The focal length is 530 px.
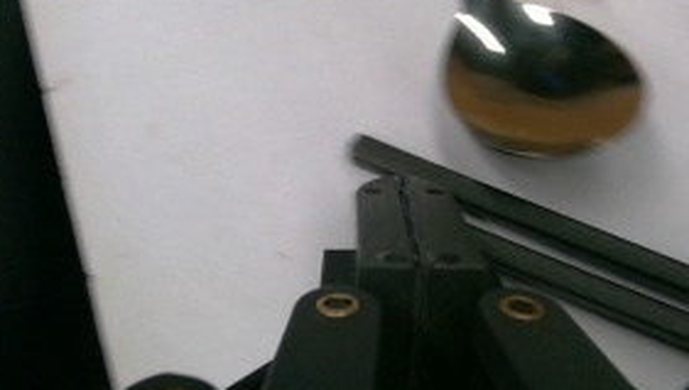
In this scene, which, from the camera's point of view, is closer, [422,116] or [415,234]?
[415,234]

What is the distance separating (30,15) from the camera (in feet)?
0.47

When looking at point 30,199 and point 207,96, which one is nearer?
point 207,96

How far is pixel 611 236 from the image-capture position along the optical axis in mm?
108

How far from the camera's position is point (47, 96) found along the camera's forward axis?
134mm

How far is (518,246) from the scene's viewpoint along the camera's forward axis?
110mm

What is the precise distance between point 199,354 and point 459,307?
63 mm

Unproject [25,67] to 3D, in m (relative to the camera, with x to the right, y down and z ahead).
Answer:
(-0.119, -0.048, 0.196)

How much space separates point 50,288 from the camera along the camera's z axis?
172 mm

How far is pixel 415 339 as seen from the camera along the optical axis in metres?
0.07

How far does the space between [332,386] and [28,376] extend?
153mm

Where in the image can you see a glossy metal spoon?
(540,79)

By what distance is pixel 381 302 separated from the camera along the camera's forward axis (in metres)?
0.07

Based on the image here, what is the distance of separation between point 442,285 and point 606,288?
5.4 centimetres

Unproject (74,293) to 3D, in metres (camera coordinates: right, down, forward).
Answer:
(-0.087, 0.032, 0.173)

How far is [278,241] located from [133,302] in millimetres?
34

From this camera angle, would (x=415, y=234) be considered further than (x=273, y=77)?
No

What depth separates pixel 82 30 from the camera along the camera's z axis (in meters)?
0.14
